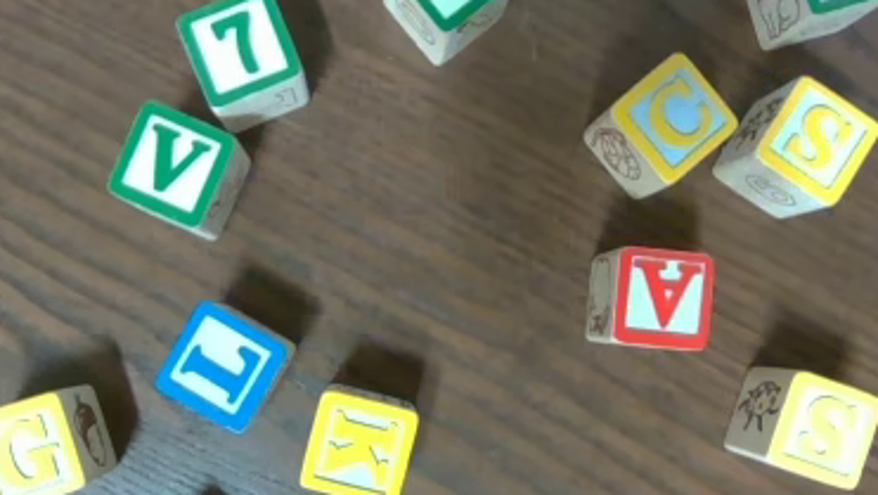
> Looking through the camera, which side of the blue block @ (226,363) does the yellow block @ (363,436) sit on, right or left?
Right.
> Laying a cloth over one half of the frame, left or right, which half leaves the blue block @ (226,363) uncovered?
Right.
